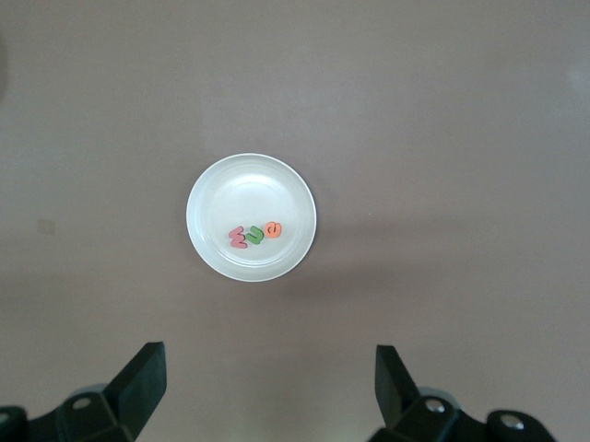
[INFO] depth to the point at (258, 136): 54 centimetres.
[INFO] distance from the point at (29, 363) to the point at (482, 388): 79 centimetres.
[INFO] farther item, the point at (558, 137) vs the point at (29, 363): The point at (29, 363).
